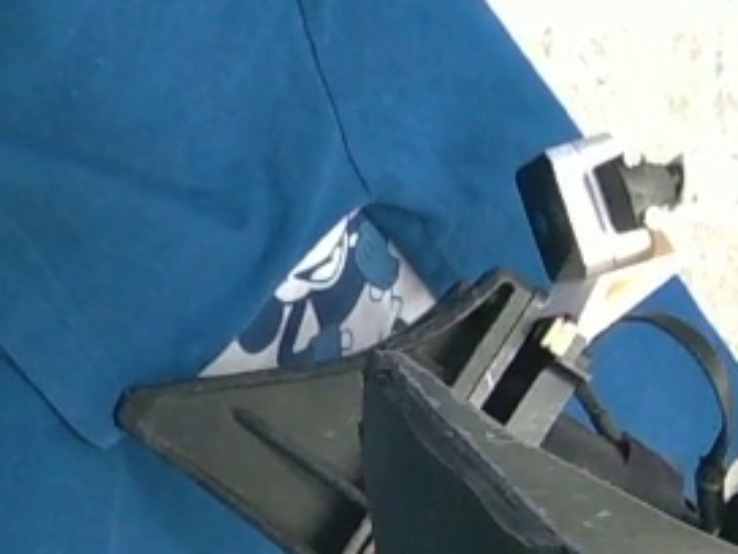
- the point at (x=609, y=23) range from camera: 48.7 centimetres
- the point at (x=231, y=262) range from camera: 33.4 centimetres
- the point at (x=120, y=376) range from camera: 31.3 centimetres
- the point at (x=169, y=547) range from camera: 35.6 centimetres
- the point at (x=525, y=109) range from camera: 44.4 centimetres
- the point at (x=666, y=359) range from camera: 58.4 centimetres
